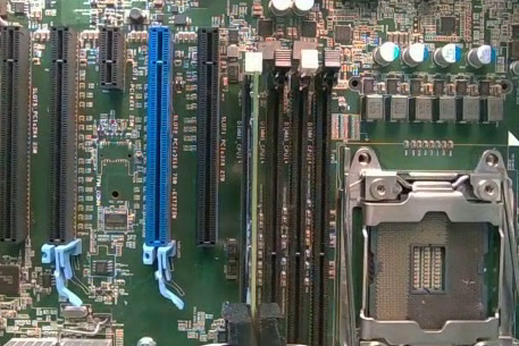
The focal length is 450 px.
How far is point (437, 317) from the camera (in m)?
0.192
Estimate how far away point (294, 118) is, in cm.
19.2
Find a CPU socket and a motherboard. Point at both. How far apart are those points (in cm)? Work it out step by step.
CPU socket: at (428, 246), depth: about 19.2 cm
Motherboard: at (166, 132), depth: about 18.6 cm
Difference across the image: about 12.3 cm
Depth difference = 19.2 - 18.6 = 0.6 cm
Total distance = sqrt(difference across the image^2 + depth difference^2) = sqrt(12.3^2 + 0.6^2) = 12.3 cm
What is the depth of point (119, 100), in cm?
19.4
